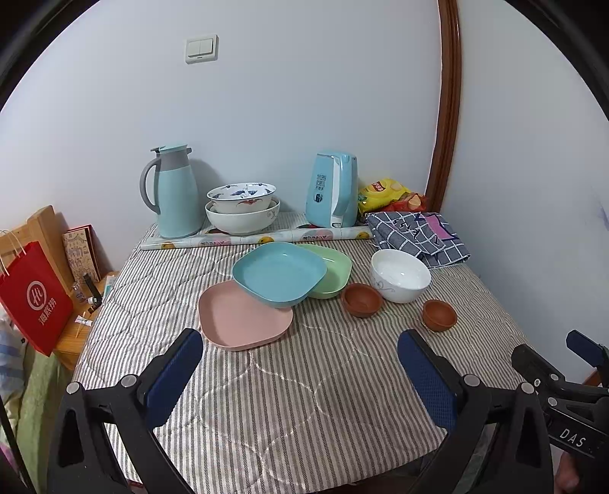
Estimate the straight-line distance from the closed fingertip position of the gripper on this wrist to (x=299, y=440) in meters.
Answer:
0.193

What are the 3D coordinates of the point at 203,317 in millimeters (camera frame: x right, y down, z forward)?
(-153, 84, 340)

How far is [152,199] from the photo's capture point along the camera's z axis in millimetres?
563

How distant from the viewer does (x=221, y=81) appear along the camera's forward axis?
0.470m

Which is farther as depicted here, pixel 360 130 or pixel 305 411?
pixel 360 130

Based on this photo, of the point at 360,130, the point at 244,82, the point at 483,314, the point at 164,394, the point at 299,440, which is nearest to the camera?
the point at 164,394

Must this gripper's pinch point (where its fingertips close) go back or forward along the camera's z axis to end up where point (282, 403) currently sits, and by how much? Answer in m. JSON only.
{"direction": "forward", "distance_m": 0.127}

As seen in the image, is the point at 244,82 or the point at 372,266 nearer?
the point at 372,266

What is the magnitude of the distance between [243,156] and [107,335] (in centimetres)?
56.9

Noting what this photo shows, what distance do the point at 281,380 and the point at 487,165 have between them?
793 millimetres

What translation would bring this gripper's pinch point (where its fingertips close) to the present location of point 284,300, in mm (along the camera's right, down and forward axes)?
(-25, 21, 231)

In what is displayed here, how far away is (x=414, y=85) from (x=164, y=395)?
91.7 cm

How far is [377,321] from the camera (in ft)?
1.223

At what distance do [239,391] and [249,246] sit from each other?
1.147 ft

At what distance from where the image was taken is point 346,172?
1.631 feet

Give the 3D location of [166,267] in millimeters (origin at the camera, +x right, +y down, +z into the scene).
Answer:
(-299, 8, 461)

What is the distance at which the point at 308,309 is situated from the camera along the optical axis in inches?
15.56

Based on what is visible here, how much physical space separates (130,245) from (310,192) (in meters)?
0.646

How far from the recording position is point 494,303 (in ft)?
1.371

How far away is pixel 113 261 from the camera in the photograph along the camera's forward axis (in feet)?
2.238

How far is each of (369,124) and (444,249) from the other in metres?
0.440

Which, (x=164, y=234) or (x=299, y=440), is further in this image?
(x=164, y=234)

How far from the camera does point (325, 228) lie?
0.592m

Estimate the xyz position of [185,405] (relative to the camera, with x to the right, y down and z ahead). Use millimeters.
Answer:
(-148, 183, 234)

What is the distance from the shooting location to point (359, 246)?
57.7 centimetres

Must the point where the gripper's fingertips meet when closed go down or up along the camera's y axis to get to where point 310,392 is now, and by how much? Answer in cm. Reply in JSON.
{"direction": "down", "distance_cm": 13.3}

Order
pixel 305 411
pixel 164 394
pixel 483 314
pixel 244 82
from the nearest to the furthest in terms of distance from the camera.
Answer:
pixel 164 394 → pixel 305 411 → pixel 483 314 → pixel 244 82
